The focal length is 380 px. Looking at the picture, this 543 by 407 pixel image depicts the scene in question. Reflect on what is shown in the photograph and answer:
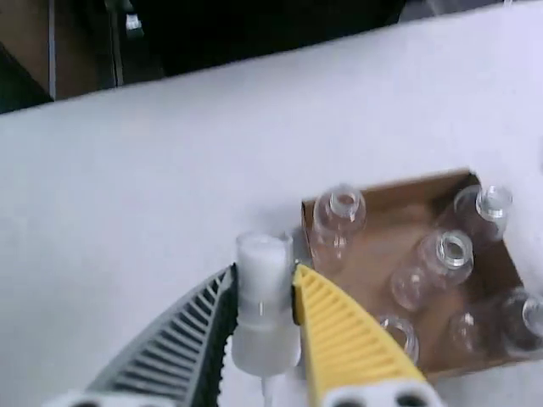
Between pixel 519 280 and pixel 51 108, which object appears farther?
pixel 51 108

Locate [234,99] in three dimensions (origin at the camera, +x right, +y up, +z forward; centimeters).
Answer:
(-3.1, 10.6, 40.8)

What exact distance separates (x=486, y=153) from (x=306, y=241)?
205 mm

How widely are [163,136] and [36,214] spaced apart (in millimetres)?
142

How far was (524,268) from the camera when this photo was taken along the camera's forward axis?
348 millimetres

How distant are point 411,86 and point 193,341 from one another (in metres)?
0.40

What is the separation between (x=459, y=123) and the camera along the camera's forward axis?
0.40 meters

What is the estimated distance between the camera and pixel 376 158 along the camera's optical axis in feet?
1.27

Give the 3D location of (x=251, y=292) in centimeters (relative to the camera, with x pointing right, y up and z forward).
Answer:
(-0.4, -3.1, 12.9)

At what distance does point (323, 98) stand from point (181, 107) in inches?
5.95

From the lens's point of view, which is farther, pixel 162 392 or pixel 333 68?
pixel 333 68

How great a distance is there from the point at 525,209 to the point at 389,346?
348 millimetres

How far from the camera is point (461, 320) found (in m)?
0.32

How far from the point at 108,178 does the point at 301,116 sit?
0.20 meters

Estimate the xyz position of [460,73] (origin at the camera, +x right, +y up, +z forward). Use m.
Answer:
(0.213, 0.137, 0.419)

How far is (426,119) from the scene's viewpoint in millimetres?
401

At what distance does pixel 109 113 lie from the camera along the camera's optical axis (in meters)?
0.41

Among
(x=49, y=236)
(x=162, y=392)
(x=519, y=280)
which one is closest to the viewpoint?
(x=162, y=392)

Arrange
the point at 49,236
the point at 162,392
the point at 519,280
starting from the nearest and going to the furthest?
1. the point at 162,392
2. the point at 519,280
3. the point at 49,236

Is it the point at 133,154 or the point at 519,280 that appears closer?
the point at 519,280

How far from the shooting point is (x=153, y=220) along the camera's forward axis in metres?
0.37

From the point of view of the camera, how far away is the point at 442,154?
1.263 feet

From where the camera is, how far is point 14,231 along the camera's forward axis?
0.37 meters
